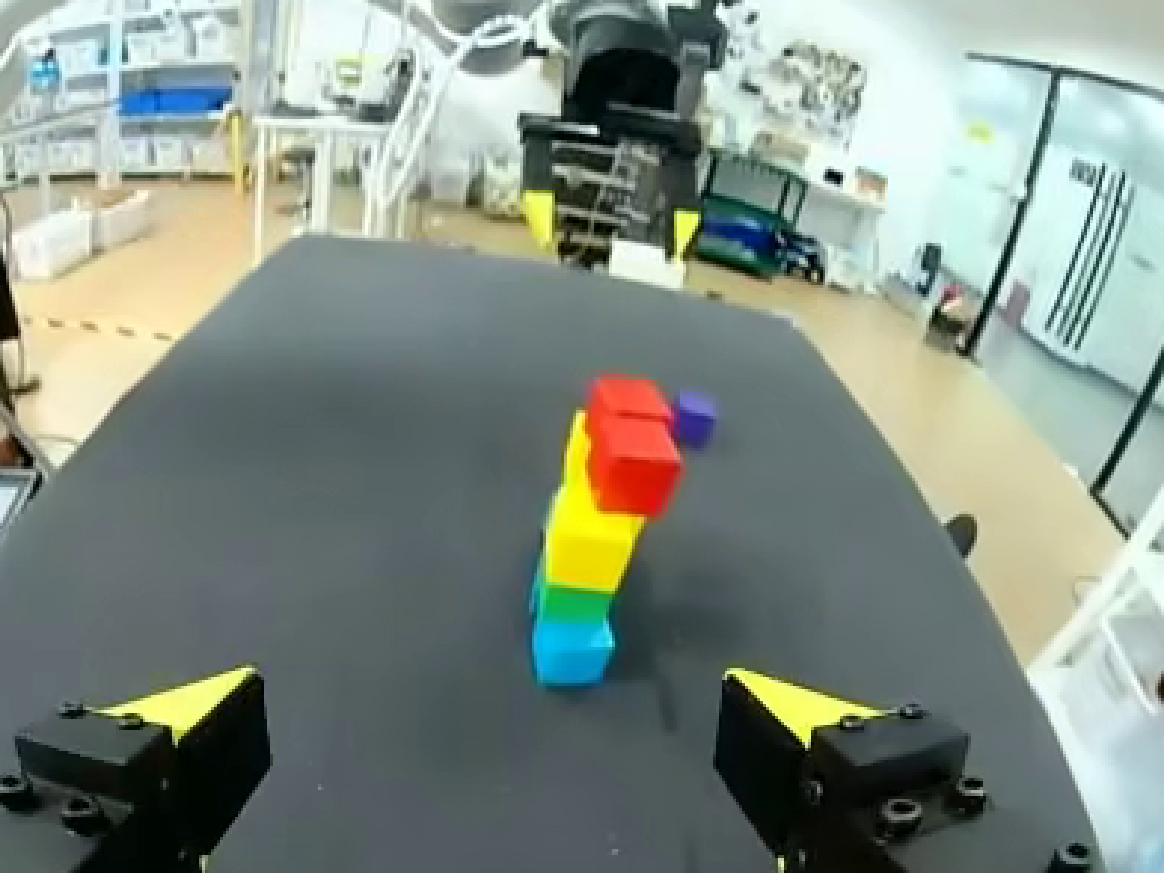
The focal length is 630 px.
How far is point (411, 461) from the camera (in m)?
0.409
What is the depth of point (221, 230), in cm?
293.9
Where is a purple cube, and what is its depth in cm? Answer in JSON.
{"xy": [696, 414], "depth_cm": 47.0}
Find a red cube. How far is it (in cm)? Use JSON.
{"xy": [630, 449], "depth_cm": 24.6}
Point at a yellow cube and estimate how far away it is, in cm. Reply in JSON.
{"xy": [592, 541], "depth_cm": 24.9}
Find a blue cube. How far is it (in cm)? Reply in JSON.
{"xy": [571, 651], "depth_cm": 27.3}
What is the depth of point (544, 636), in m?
0.280
